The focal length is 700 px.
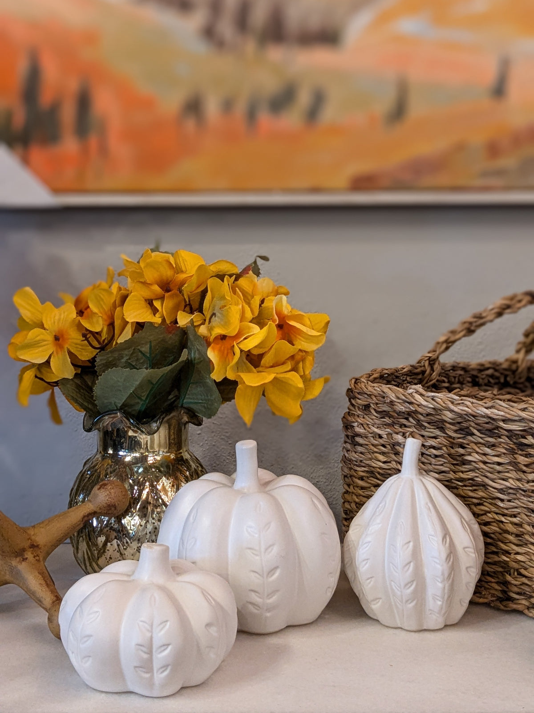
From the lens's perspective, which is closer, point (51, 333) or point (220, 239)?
point (51, 333)

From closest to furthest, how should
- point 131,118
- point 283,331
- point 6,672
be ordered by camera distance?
point 6,672 < point 283,331 < point 131,118

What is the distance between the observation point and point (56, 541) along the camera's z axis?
0.70 metres

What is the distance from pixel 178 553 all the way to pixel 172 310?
247mm

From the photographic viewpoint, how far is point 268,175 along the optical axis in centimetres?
97

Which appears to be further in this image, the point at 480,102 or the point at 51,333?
the point at 480,102

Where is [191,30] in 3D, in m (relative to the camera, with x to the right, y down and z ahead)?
(-0.10, -0.44, 0.94)

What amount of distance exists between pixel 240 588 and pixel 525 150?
0.72 meters

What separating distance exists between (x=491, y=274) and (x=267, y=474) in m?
0.50

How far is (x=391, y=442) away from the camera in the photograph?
744 millimetres

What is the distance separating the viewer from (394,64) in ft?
3.13

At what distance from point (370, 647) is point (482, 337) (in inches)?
21.4

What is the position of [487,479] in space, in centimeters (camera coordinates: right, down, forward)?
(22, 12, 70)

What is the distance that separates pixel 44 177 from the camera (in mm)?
946

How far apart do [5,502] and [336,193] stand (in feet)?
2.11

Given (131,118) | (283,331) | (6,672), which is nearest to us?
(6,672)

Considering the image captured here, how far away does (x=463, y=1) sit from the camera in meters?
0.95

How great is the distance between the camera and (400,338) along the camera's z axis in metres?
1.03

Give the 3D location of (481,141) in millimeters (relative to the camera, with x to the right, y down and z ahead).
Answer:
(301, -301, 981)

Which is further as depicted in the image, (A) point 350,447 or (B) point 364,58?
(B) point 364,58

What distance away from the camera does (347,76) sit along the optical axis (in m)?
0.95

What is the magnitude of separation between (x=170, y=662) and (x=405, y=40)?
0.83 metres

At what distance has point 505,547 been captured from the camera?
27.7 inches
